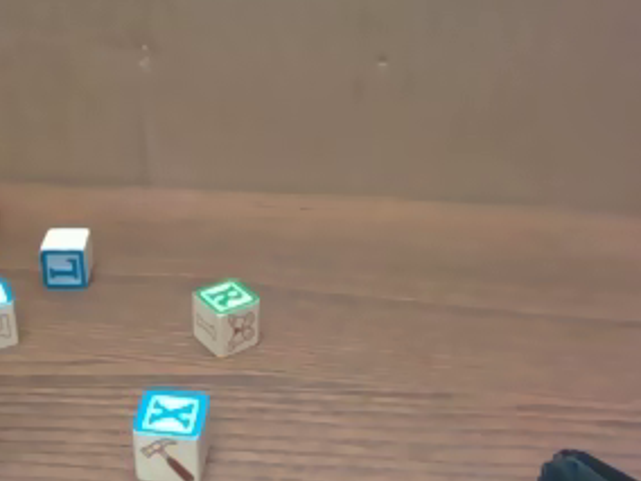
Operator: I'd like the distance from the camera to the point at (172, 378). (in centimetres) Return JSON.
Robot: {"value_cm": 40}
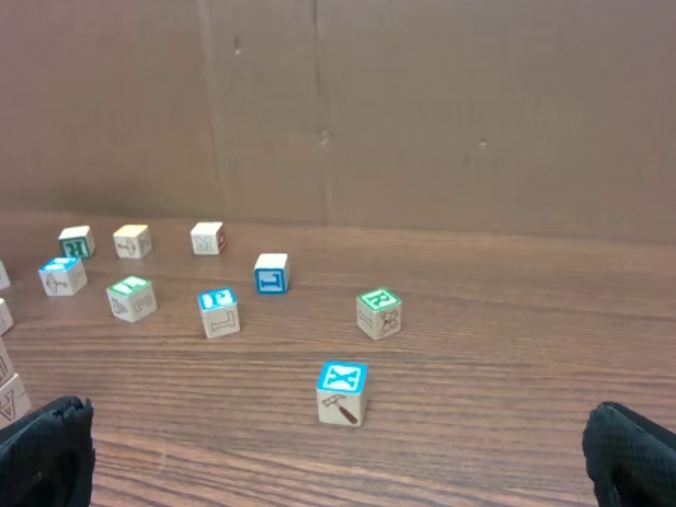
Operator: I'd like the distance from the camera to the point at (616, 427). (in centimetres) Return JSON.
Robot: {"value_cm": 9}
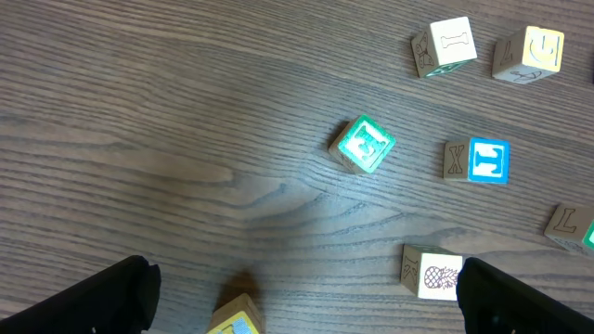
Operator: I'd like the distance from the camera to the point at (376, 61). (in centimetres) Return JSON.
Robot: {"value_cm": 24}
